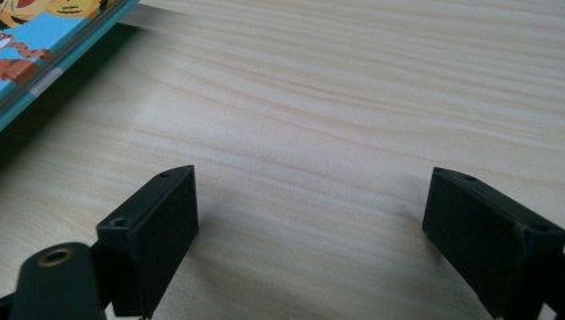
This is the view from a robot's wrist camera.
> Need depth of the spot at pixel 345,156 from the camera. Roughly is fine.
12 centimeters
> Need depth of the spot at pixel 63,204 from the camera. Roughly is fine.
11 centimeters
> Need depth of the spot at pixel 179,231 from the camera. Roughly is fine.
7 centimeters
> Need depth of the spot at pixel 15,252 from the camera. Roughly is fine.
10 centimeters
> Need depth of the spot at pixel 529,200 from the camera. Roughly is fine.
11 centimeters
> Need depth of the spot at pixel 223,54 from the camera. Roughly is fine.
14 centimeters
